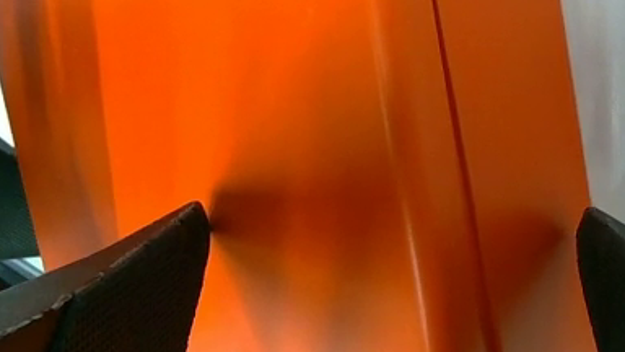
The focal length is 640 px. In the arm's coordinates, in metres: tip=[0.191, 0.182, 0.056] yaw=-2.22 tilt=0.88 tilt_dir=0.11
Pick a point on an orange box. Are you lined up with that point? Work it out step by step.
Orange box: pixel (272, 0)
Where the gripper would land if lowered vertically: (390, 222)
Error right in the picture ≈ -0.010 m
Error up in the picture ≈ 0.051 m
Picture right, in the arm's axes = (cos(yaw), sin(yaw)) = (cos(-2.22), sin(-2.22)) = (-0.605, -0.797)
Picture up, in the arm's axes = (-sin(yaw), cos(yaw)) = (0.797, -0.605)
Move = error right × picture right + error up × picture up = -0.010 × (-0.605, -0.797) + 0.051 × (0.797, -0.605) = (0.047, -0.023) m
Target = tip + move = (0.191, 0.182) + (0.047, -0.023) = (0.238, 0.159) m
Distance to move = √(0.047² + (-0.023)²) = 0.052 m
Lined up (within 0.02 m)? 0.052 ≥ 0.02, so no
